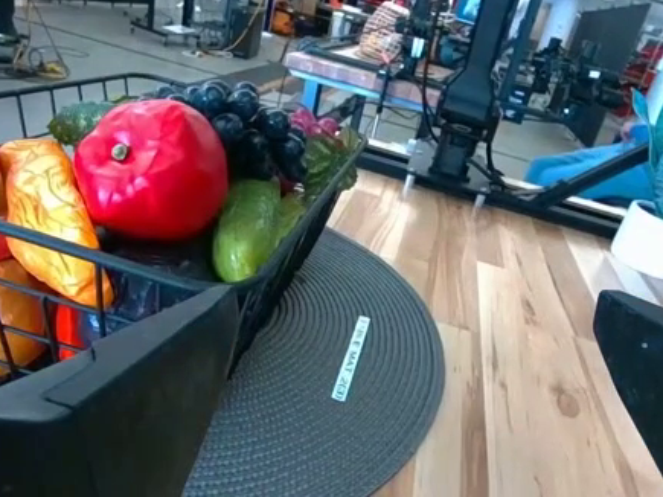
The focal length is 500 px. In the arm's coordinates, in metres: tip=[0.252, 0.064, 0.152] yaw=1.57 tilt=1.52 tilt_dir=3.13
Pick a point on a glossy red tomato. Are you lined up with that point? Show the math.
Glossy red tomato: at (153, 165)
Where the gripper would land, going straight down: below the image
Offset right in the image ≈ -0.106 m
Offset up in the image ≈ 0.110 m
Image right, in the arm's axes = (cos(yaw), sin(yaw)) = (cos(1.57), sin(1.57)) = (0.001, 1.000)
Image up, in the arm's axes = (-sin(yaw), cos(yaw)) = (-1.000, 0.001)
Move = offset right * image right + offset up * image up = -0.106 * (0.001, 1.000) + 0.110 * (-1.000, 0.001) = (-0.110, -0.106) m
New position = tip + move = (0.252, 0.064) + (-0.110, -0.106) = (0.142, -0.042) m
Distance to move = sqrt((-0.110)^2 + (-0.106)^2) = 0.153 m
Lined up (within 0.02 m)? 0.153 >= 0.02, so no
